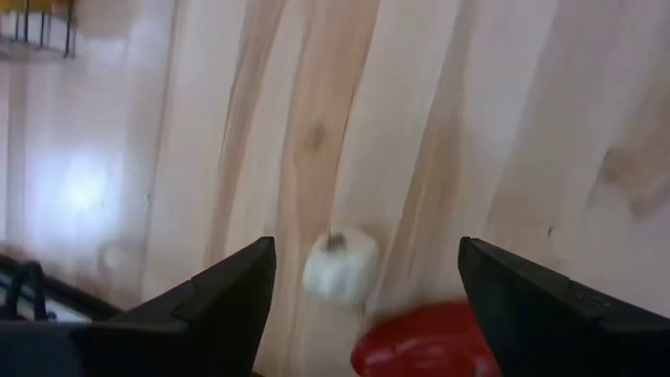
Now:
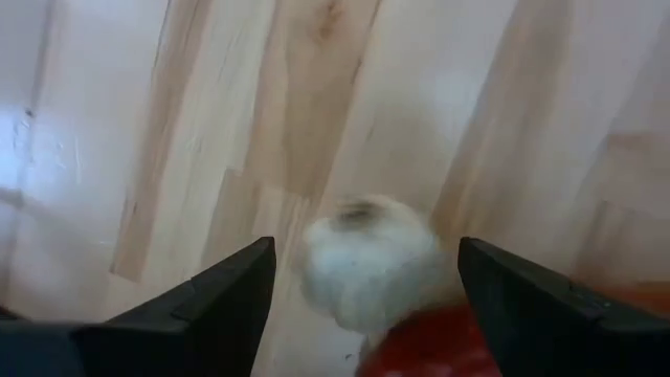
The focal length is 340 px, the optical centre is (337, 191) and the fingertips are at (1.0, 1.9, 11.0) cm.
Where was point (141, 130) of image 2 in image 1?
[213, 203]
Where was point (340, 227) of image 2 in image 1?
[326, 247]
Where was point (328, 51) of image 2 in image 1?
[318, 156]
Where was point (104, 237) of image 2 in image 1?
[194, 267]
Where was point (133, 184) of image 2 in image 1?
[210, 233]
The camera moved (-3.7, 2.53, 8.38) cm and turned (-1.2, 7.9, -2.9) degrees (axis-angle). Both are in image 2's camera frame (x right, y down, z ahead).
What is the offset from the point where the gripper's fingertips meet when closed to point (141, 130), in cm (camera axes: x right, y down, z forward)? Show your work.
In image 1: (213, 203)
Lens distortion: small
Corrected for the turn = (213, 203) rotated by (1.2, -7.9, 2.9) degrees = (156, 188)
Disparity in y = 188 − 130 = 58 px
Pixels from centre = 188 − 191 = -3 px
Depth = (focal length × move down − pixels from centre × move ahead) ÷ disparity = (340 × 2.53 − (-3) × 8.38) ÷ 58 = (860.2 − (-25.14)) ÷ 58 = 885.34 ÷ 58 = 15.3 cm
Right of the camera = (x − centre x) × depth ÷ focal length = (141 − 337) × 15.3 ÷ 340 = -8.8 cm
Down from the camera = (y − centre y) × depth ÷ focal length = (130 − 191) × 15.3 ÷ 340 = -2.7 cm
Offset = (right, down, depth) − fingertips = (-8.8, -2.7, 15.3) − (1.0, 1.9, 11.0) = (-9.8, -4.6, 4.3) cm
If I closed now, would that point be between the fingertips? no
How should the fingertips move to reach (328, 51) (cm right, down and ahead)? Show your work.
In image 1: (318, 156)
Lens distortion: small
Corrected for the turn = (318, 156) rotated by (1.2, -7.9, 2.9) degrees = (272, 146)
Disparity in y = 146 − 51 = 95 px
Pixels from centre = 146 − 191 = -45 px
Depth = (focal length × move down − pixels from centre × move ahead) ÷ disparity = (340 × 2.53 − (-45) × 8.38) ÷ 95 = (860.2 − (-377.1)) ÷ 95 = 1237.3 ÷ 95 = 13.0 cm
Right of the camera = (x − centre x) × depth ÷ focal length = (328 − 337) × 13.0 ÷ 340 = -0.3 cm
Down from the camera = (y − centre y) × depth ÷ focal length = (51 − 191) × 13.0 ÷ 340 = -5.4 cm
Offset = (right, down, depth) − fingertips = (-0.3, -5.4, 13.0) − (1.0, 1.9, 11.0) = (-1.3, -7.3, 2.0) cm
If I closed now, would that point be between the fingertips? no
